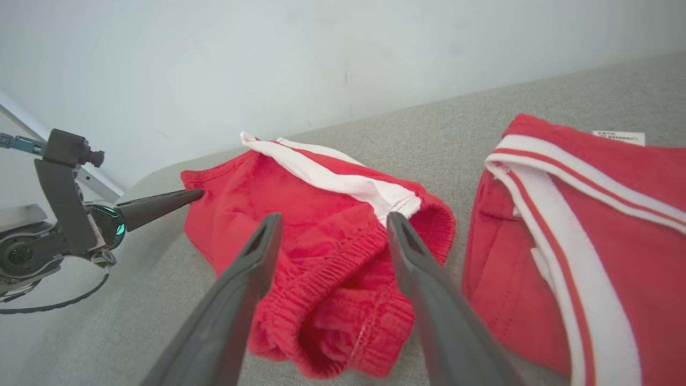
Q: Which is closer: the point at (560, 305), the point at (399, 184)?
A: point at (560, 305)
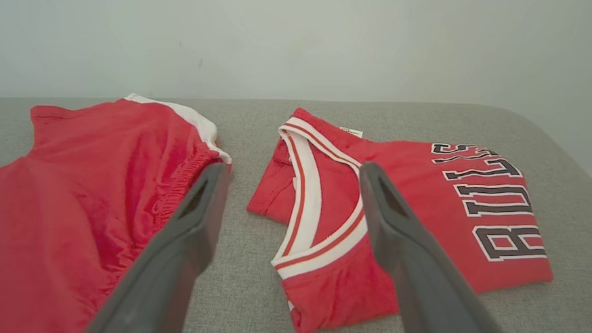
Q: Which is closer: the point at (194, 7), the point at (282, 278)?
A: point at (282, 278)
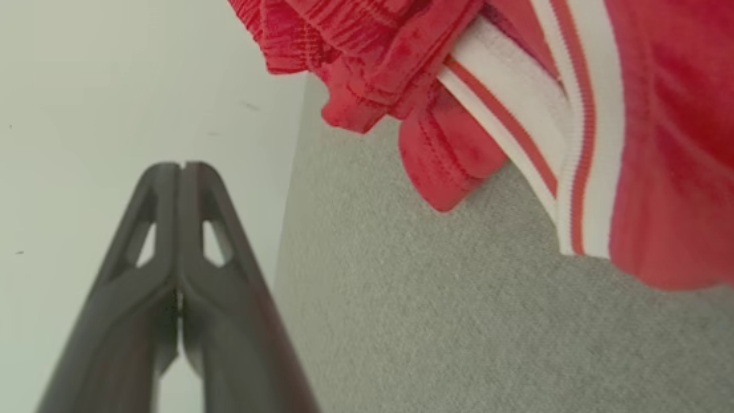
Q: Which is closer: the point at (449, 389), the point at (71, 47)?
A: point at (449, 389)
